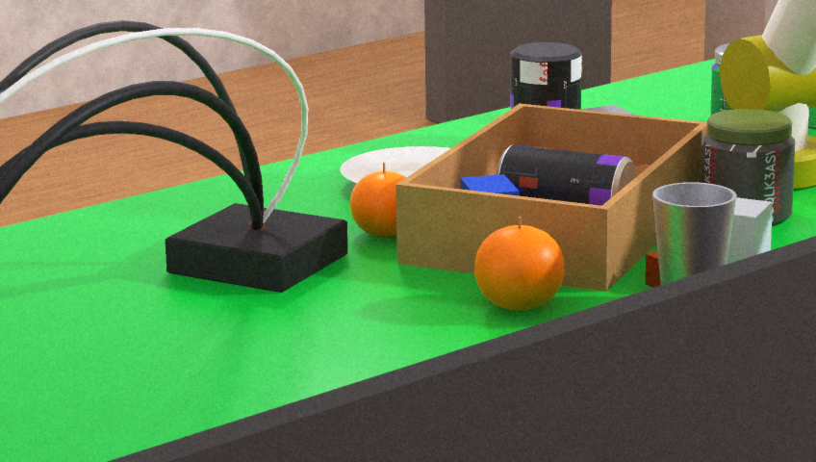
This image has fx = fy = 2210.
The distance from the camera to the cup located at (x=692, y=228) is 1.83 m.
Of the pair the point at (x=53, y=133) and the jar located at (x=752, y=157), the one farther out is the jar located at (x=752, y=157).
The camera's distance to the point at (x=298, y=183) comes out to 2.24 m.
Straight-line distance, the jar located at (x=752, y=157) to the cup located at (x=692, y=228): 0.25 m.
